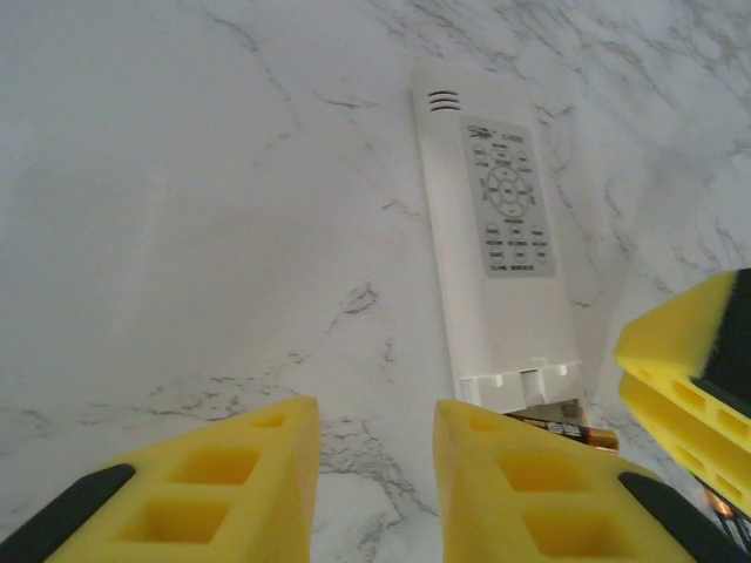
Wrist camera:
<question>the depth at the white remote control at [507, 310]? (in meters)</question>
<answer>Looks like 0.157 meters.</answer>
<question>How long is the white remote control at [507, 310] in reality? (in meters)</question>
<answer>About 0.130 meters.</answer>
